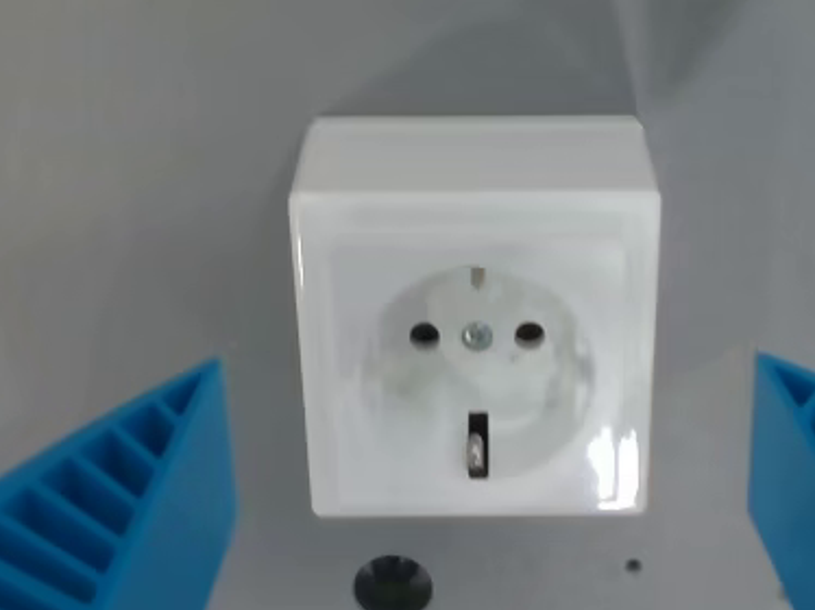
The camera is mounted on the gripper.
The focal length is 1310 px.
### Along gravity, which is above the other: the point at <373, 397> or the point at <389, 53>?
point at <373, 397>

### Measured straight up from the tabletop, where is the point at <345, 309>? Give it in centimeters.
4.7

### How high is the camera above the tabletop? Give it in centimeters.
25.0

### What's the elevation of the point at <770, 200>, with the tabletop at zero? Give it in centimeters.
0.0

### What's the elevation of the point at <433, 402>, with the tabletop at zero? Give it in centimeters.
3.7

